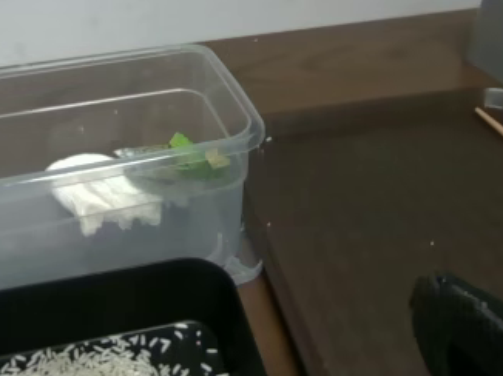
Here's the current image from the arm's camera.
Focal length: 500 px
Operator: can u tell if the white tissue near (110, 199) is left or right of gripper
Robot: Left
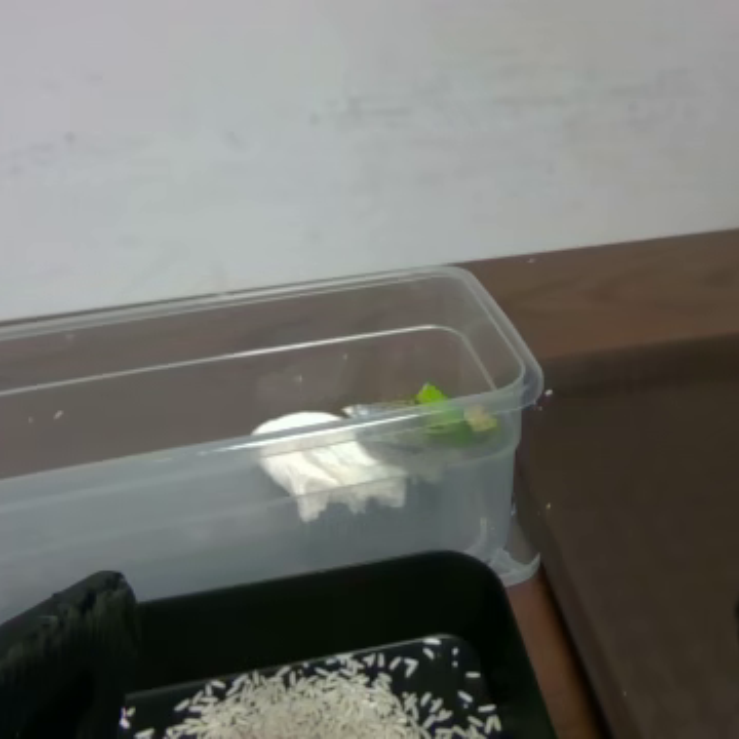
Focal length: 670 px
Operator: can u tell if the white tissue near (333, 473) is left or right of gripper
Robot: Left
